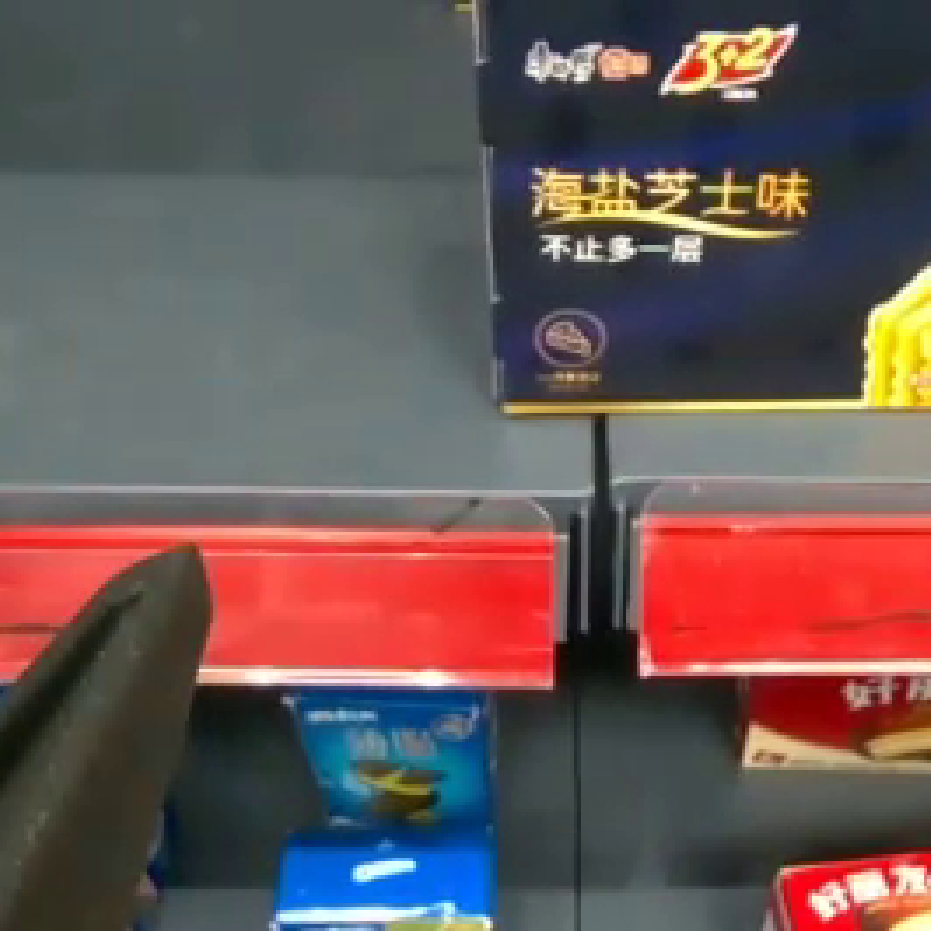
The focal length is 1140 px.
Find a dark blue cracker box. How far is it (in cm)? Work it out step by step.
Location: (383, 922)
Opposite edges: (274, 930), (491, 924)
Size in the image = √((491 - 274)² + (930 - 924)²) = 217 px
Real size ≈ 9.8 cm
Depth = focal length · real size / size in the image = 1140 · 9.8 / 217 = 51.5 cm
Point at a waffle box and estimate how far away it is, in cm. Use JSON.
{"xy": [855, 201], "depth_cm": 23.5}
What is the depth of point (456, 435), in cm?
27.9
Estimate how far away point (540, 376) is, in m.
0.271
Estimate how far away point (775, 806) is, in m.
0.678
